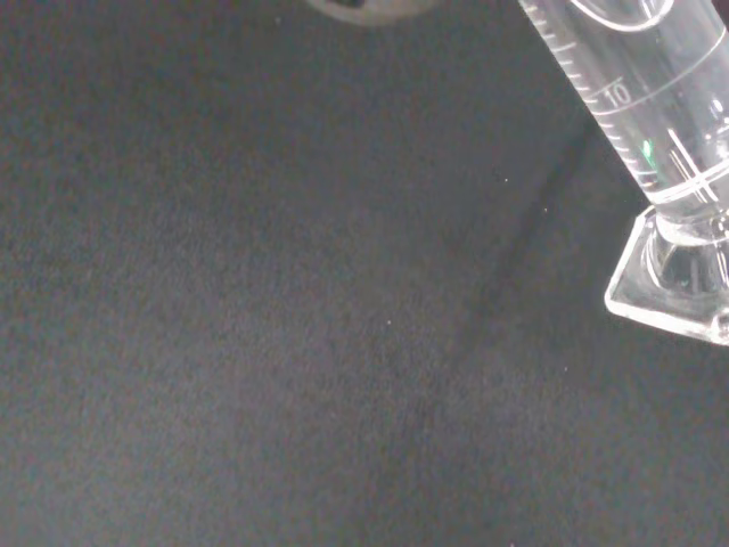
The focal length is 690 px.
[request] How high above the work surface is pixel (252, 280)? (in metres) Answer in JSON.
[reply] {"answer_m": 0.000}
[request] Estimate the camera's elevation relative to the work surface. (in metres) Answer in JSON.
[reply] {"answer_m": 0.262}
